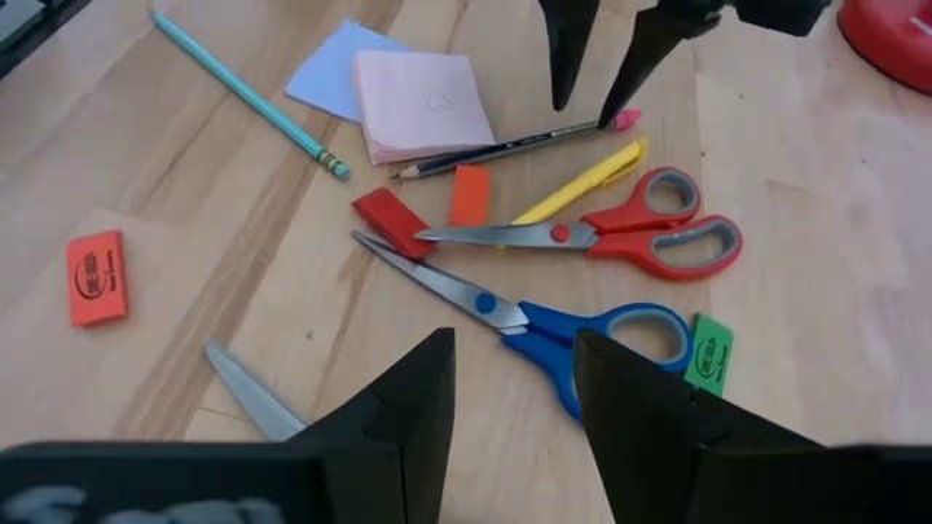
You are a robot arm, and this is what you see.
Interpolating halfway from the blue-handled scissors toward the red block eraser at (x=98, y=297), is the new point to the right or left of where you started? left
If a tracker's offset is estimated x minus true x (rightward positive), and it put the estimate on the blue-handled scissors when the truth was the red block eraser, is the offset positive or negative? positive
